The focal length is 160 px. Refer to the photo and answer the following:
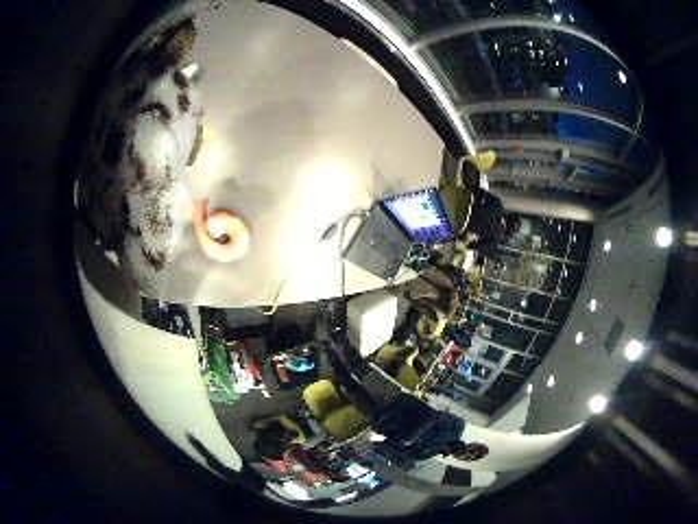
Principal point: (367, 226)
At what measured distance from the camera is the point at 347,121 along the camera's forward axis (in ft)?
1.645

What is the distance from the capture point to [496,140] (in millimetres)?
2377

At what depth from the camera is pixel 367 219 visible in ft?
2.008

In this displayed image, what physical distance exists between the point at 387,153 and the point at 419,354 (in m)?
3.888

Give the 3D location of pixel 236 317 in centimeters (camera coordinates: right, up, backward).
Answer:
(-89.6, -66.3, -78.6)

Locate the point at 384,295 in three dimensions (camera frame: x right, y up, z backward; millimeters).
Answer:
(151, -757, -1518)

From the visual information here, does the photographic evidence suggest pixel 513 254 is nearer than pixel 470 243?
No

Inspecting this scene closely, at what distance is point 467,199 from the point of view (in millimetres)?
1189

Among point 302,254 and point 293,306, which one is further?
point 293,306

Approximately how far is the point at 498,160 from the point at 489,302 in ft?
14.987

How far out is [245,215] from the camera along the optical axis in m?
0.349

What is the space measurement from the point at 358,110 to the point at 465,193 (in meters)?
1.092

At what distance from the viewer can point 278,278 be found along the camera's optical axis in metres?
0.426

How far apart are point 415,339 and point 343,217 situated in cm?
269.6

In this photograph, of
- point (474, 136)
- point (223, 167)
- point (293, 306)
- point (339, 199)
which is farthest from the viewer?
point (474, 136)

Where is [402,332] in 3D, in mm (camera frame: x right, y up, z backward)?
(517, -1795, -2224)

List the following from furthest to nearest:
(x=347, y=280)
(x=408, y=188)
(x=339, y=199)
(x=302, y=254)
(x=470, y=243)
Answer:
1. (x=470, y=243)
2. (x=408, y=188)
3. (x=347, y=280)
4. (x=339, y=199)
5. (x=302, y=254)

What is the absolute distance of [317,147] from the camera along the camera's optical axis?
452mm

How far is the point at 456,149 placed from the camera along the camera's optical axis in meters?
3.024

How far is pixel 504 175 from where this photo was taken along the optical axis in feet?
10.752

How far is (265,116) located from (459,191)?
1.371m

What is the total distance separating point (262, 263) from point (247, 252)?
0.053 meters

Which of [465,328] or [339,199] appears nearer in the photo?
[339,199]
